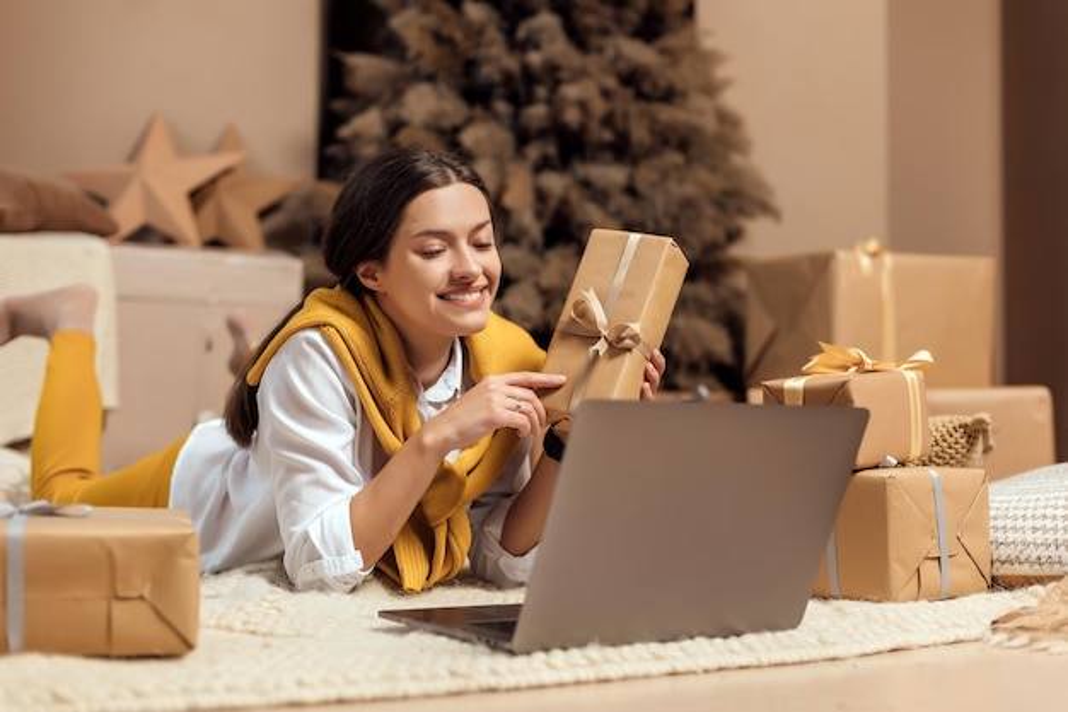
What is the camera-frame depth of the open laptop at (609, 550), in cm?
110.9
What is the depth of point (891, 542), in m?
1.462
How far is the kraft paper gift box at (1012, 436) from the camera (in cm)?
257.4
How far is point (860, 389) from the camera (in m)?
1.528
